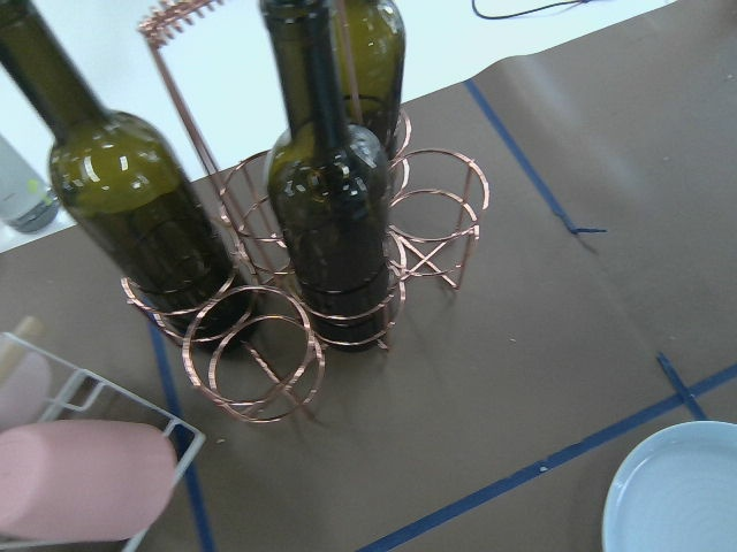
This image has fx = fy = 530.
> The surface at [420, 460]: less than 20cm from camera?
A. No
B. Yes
A.
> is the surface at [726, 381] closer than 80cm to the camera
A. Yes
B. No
A.
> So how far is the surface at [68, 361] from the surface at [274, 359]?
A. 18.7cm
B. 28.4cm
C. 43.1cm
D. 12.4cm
A.
